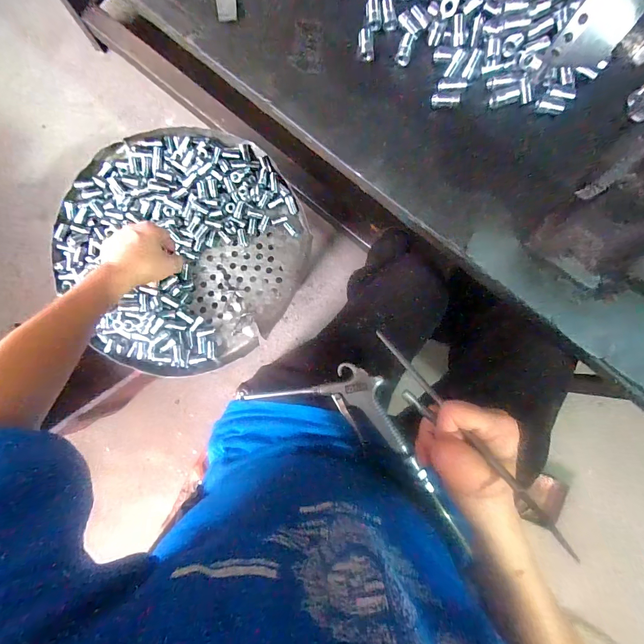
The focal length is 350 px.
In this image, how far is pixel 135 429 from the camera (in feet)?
3.024

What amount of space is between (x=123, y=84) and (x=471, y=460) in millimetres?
1291

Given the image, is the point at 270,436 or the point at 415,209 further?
the point at 270,436

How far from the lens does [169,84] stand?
0.884 m

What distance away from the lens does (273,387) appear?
461 mm

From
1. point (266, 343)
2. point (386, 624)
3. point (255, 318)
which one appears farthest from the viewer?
point (266, 343)

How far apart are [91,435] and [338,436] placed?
2.567 ft

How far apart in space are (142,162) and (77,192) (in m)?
0.108

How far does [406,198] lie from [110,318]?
44.6cm

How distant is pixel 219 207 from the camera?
558 mm

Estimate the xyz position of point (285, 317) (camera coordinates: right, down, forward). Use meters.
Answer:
(-0.099, -0.012, 0.953)

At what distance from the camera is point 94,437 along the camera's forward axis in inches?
35.41

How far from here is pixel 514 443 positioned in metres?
0.258

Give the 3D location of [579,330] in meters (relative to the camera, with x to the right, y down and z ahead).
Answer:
(0.268, 0.009, 0.367)

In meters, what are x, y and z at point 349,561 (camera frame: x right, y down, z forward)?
(0.019, 0.166, 0.245)

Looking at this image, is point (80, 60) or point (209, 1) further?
point (80, 60)

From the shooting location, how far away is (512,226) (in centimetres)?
36.3

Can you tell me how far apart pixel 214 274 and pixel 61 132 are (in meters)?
0.850

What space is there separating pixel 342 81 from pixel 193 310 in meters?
0.377

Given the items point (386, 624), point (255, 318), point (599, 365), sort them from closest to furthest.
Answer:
point (386, 624)
point (599, 365)
point (255, 318)

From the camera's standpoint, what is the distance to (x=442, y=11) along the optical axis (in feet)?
1.167

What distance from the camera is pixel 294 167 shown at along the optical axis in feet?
2.971

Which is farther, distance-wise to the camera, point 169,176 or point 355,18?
point 169,176
